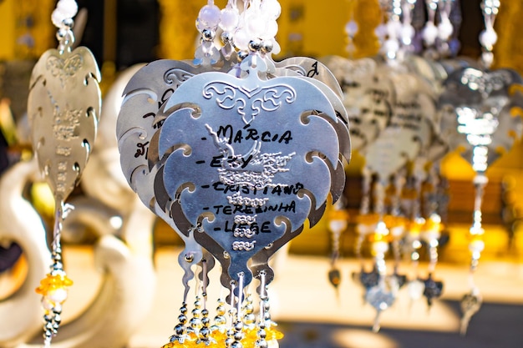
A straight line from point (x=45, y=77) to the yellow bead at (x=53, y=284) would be eleven centimetres long.
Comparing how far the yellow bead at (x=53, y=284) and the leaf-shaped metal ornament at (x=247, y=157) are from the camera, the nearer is the leaf-shaped metal ornament.
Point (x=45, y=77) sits fifty-seven centimetres from the camera.
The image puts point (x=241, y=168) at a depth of forty-eight centimetres.
